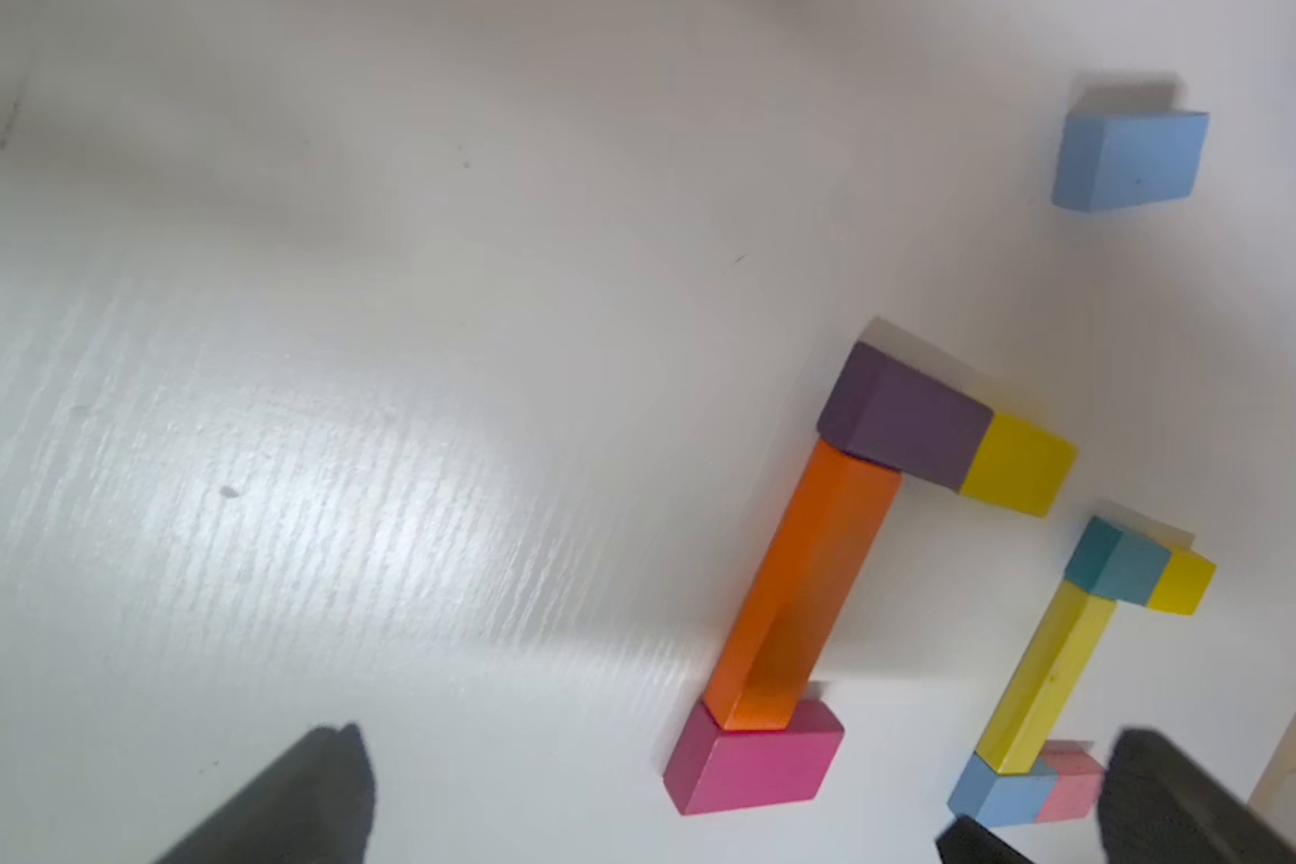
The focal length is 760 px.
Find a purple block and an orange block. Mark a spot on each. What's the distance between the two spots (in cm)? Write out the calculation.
Purple block: at (894, 418), depth ≈ 22.9 cm
Orange block: at (842, 498), depth ≈ 23.0 cm
Gap in the image plane ≈ 2.8 cm
Depth gap = 23.0 - 22.9 = 0.1 cm
Straight-line distance = sqrt(gap in the image plane^2 + depth gap^2) = sqrt(2.8^2 + 0.1^2) = 2.8 cm
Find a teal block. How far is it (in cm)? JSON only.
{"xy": [1114, 564], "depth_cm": 33.9}
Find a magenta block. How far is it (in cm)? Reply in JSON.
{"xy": [751, 769], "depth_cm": 24.6}
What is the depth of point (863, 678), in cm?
28.9
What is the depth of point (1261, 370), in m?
0.389
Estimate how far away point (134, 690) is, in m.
0.154
